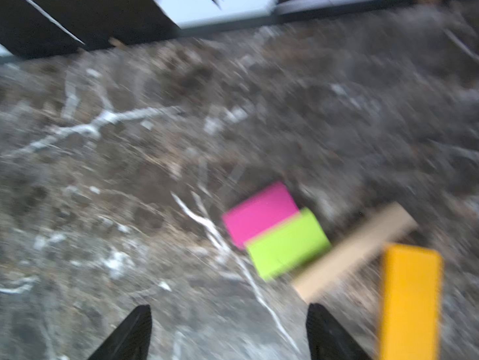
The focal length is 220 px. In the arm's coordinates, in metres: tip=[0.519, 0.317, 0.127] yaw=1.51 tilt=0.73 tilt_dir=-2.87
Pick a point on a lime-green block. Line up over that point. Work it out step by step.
Lime-green block: pixel (280, 249)
Going straight down, the gripper lands at: (261, 276)
Gap right in the picture ≈ 0.019 m
Gap up in the picture ≈ 0.022 m
Picture right, in the arm's axes = (cos(yaw), sin(yaw)) = (cos(1.51), sin(1.51)) = (0.061, 0.998)
Picture up, in the arm's axes = (-sin(yaw), cos(yaw)) = (-0.998, 0.061)
Move = gap right · picture right + gap up · picture up = 0.019 · (0.061, 0.998) + 0.022 · (-0.998, 0.061) = (-0.021, 0.020) m
Target = tip + move = (0.519, 0.317) + (-0.021, 0.020) = (0.498, 0.337) m
Length of the move = √((-0.021)² + 0.020²) = 0.029 m
Lined up to begin with (within 0.02 m)? 0.029 ≥ 0.02, so no
